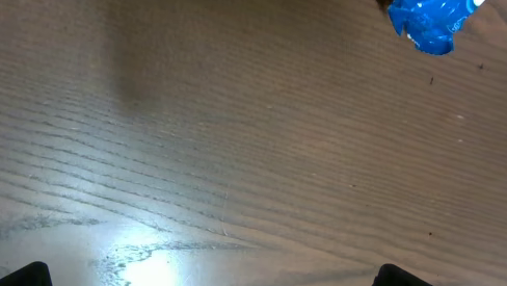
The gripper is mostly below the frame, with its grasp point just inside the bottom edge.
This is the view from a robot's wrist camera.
- Is the blue biscuit packet to the gripper's left or to its right?
- Right.
- Given the gripper's current pointing direction, how far ahead of the fingertips is the blue biscuit packet?
- 133 mm.
- How big a vertical shift, in the gripper's frame, aims the gripper at the blue biscuit packet?
- Up by 72 mm.
